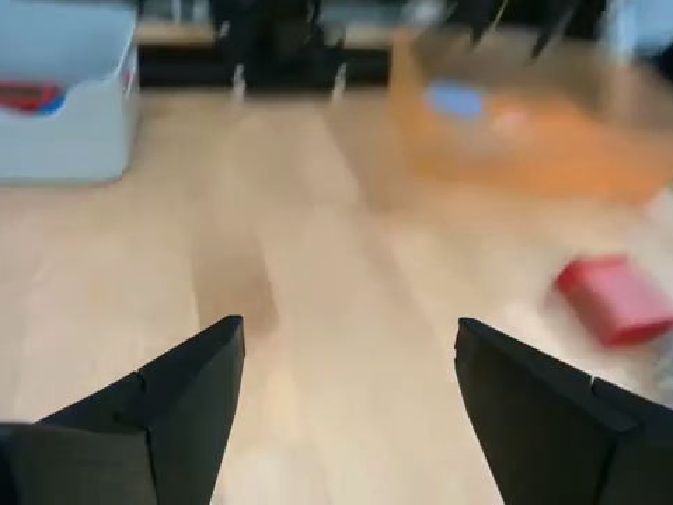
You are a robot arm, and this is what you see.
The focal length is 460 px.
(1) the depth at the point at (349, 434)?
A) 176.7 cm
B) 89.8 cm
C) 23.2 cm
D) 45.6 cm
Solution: C)
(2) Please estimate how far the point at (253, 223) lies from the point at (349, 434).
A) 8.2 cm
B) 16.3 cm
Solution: B)
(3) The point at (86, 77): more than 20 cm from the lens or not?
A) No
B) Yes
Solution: B)
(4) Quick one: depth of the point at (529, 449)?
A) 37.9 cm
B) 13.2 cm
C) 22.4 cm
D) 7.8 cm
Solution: D)
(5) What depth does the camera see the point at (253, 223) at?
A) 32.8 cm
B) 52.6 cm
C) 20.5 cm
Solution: A)
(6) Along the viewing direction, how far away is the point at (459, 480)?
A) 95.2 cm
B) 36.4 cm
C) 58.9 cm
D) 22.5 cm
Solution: D)
